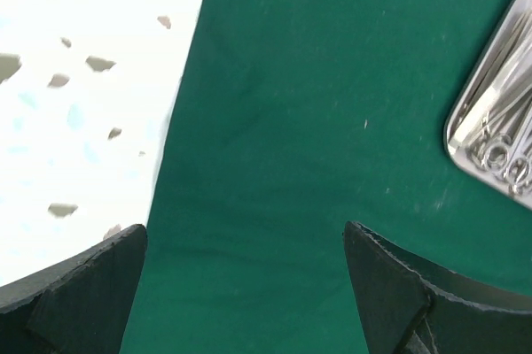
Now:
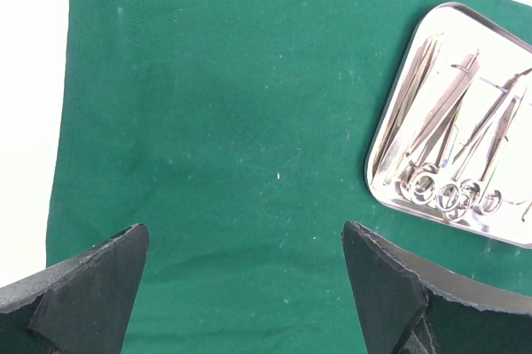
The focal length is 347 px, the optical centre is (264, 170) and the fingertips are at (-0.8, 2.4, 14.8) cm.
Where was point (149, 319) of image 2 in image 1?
[234, 238]
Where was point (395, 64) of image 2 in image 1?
[486, 34]
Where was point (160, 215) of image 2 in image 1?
[258, 142]
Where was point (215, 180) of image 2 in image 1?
[310, 118]
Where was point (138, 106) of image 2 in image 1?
[258, 38]
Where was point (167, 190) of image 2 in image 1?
[268, 120]
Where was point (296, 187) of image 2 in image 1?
[379, 137]
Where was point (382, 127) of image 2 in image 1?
[464, 93]
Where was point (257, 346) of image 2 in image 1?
[321, 285]
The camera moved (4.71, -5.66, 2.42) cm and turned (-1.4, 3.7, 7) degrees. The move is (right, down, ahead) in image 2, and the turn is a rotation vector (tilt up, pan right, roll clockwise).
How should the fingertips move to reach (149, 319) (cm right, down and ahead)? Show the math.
Match in image 1: (234, 238)
Lens distortion: small
With the camera's turn undone = (234, 238) rotated by (1.4, -3.7, -7) degrees = (220, 234)
Shift in y = 234 - 319 = -85 px
Pixels from centre = 234 - 170 = 64 px
Depth = (focal length * move down - pixels from centre * move ahead) / shift = (347 * (-5.66) - 64 * 2.42) / (-85) = (-1964.02 - 154.88) / (-85) = -2118.9 / (-85) = 24.9 cm
Right of the camera ≈ -8.4 cm
Down from the camera ≈ 10.9 cm
From the fingertips = (right, down, depth) - fingertips = (-8.4, 10.9, 24.9) - (-0.8, 2.4, 14.8) = (-7.6, 8.5, 10.1) cm
Between the fingers? no
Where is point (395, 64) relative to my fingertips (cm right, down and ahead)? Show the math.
Match in image 1: (486, 34)
Lens distortion: small
With the camera's turn undone = (486, 34) rotated by (1.4, -3.7, -7) degrees = (440, 5)
Shift in y = 5 - 64 = -59 px
Pixels from centre = 5 - 170 = -165 px
Depth = (focal length * move down - pixels from centre * move ahead) / shift = (347 * (-5.66) - (-165) * 2.42) / (-59) = (-1964.02 - (-399.3)) / (-59) = -1564.72 / (-59) = 26.5 cm
Right of the camera ≈ 10.1 cm
Down from the camera ≈ -8.2 cm
From the fingertips = (right, down, depth) - fingertips = (10.1, -8.2, 26.5) - (-0.8, 2.4, 14.8) = (10.9, -10.6, 11.7) cm
Between the fingers? no
